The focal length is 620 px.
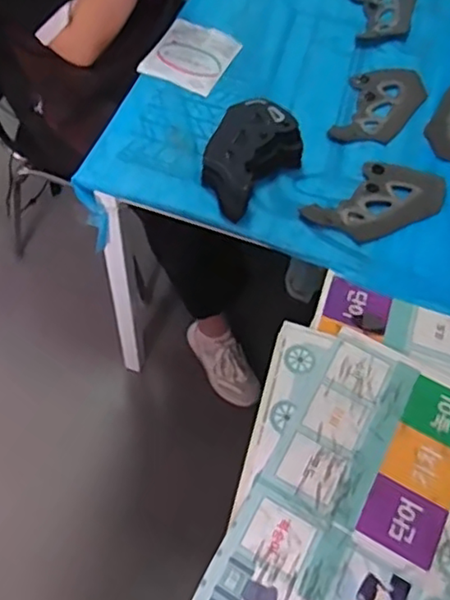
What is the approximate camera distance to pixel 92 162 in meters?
0.951

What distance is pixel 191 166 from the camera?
37.42 inches

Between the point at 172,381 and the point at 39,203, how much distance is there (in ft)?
2.223

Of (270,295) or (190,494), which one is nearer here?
(190,494)

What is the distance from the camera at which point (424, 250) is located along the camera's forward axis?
901mm

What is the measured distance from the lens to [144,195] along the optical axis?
941 millimetres

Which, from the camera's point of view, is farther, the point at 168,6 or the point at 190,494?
the point at 190,494

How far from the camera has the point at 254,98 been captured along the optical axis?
3.334 feet

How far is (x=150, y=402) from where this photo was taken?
1535mm

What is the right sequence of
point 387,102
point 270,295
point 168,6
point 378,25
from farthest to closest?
point 270,295 > point 168,6 > point 378,25 > point 387,102

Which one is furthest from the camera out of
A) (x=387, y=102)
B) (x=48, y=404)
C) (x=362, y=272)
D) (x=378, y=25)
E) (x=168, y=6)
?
(x=48, y=404)

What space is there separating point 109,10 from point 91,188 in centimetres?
36.0

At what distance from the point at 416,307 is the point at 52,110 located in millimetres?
819

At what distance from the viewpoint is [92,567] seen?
1.417m

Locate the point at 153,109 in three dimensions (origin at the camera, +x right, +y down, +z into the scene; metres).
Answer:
(-0.116, -0.312, 0.999)

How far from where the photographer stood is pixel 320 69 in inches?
42.75

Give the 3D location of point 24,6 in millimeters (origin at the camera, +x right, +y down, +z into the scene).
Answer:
(-388, -569, 1156)

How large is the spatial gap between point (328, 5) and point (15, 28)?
61.8 centimetres

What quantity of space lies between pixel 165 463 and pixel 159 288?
1.482 feet

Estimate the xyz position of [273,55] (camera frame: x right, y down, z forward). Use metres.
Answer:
(0.087, -0.440, 1.100)

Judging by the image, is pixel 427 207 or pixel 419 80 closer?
pixel 427 207

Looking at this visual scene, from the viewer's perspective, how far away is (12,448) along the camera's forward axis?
2.165 metres

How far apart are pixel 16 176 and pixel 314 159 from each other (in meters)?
0.742
